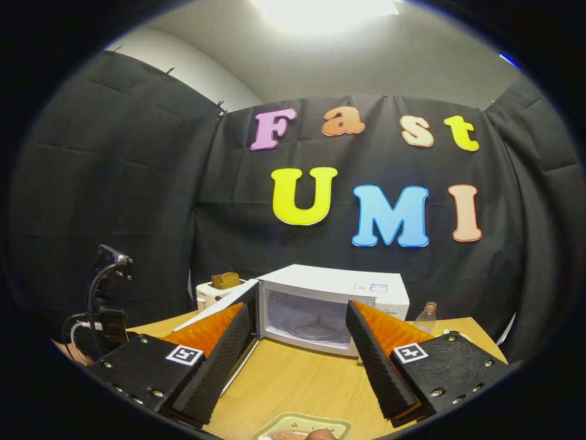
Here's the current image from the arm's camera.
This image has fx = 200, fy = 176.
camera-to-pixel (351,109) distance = 0.973 m
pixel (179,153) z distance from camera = 1.067 m
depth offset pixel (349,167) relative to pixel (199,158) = -0.232 m
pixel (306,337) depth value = 0.498 m
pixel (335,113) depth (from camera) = 1.007 m
